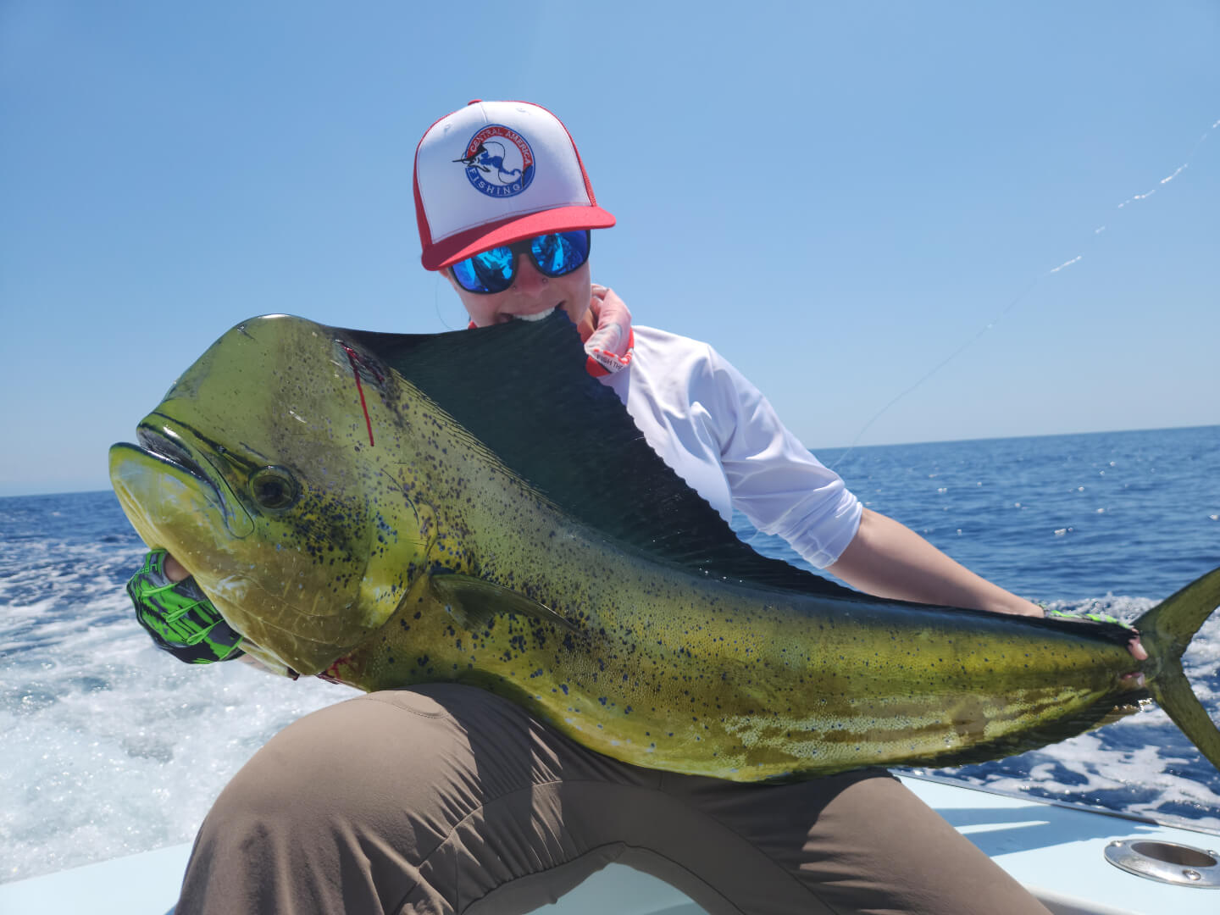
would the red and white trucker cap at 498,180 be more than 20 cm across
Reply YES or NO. NO
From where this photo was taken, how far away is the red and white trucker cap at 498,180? 98.1 cm
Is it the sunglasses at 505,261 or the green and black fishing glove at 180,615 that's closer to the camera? the green and black fishing glove
